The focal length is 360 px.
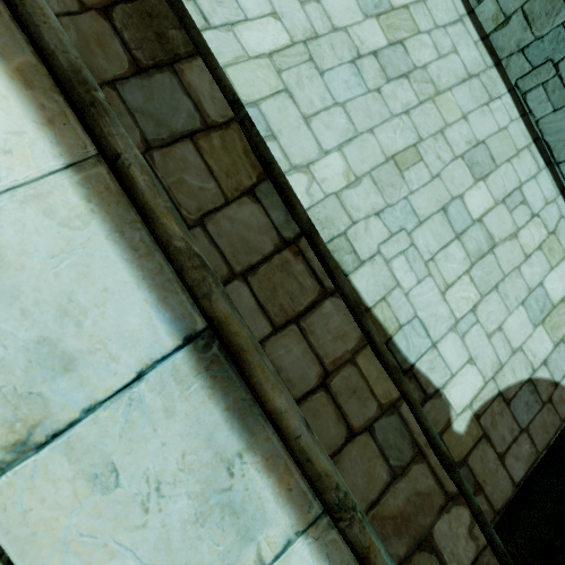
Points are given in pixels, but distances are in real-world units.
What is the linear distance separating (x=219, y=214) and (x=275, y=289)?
53cm

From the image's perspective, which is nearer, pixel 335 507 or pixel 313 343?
pixel 335 507

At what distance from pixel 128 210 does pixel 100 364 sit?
0.36m

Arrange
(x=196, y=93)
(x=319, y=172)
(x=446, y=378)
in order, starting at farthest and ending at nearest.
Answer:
1. (x=446, y=378)
2. (x=319, y=172)
3. (x=196, y=93)

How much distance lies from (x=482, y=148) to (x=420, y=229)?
1.37m

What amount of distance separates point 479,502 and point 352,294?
2.59 meters

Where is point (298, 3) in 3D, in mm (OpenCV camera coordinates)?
(144, -2545, 3238)

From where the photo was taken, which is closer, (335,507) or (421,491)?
(335,507)

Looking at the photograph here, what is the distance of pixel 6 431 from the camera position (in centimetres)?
74

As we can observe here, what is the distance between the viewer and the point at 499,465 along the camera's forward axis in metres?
3.50

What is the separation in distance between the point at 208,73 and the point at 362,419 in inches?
88.0

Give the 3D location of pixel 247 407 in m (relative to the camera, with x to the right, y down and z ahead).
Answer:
(-0.09, 0.31, 0.93)

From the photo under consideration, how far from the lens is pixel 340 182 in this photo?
10.5ft

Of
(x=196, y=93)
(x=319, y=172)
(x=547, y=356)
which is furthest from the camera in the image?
(x=547, y=356)

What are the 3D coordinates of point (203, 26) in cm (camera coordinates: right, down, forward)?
(-64, -206, 286)

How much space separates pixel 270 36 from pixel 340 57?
27.6 inches

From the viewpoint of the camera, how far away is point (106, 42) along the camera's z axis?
188 cm

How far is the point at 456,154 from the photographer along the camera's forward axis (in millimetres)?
3772

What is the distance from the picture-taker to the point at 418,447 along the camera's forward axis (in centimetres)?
234

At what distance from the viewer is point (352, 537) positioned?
3.17 ft

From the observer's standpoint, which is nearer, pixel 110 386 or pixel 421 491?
pixel 110 386

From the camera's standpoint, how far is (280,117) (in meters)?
3.03

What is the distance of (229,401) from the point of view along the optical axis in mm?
912
